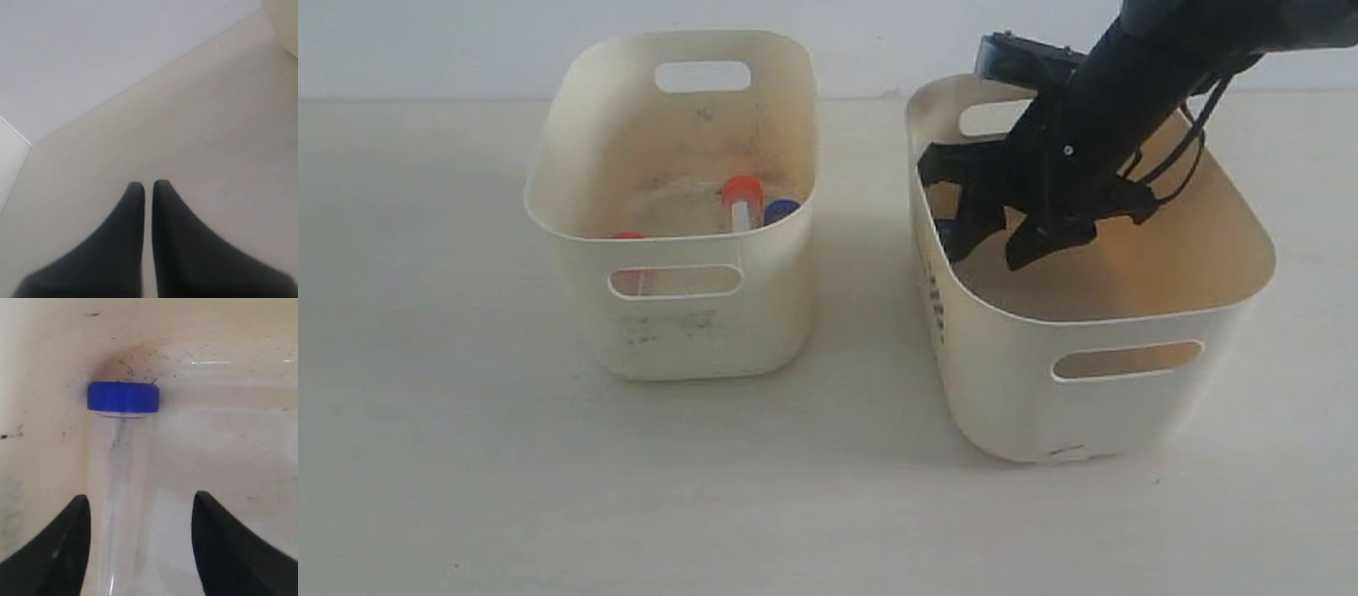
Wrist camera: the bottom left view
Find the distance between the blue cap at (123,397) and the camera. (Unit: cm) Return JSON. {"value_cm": 13.0}
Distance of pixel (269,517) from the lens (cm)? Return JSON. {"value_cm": 15.0}
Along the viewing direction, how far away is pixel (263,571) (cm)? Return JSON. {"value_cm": 7.0}
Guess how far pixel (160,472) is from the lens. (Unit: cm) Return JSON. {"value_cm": 16.2}
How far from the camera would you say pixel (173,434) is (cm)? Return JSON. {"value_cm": 15.7}
